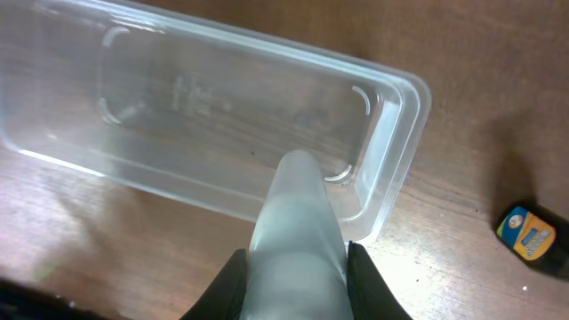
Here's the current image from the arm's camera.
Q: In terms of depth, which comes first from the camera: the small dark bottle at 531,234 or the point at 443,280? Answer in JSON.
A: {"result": "small dark bottle at 531,234"}
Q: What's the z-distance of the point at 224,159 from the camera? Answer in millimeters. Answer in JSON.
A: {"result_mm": 323}
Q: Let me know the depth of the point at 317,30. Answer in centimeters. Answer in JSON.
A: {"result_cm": 27.6}
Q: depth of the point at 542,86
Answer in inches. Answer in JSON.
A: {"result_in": 10.4}
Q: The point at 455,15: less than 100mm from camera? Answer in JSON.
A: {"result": false}
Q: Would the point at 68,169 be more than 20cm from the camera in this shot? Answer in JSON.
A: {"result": true}
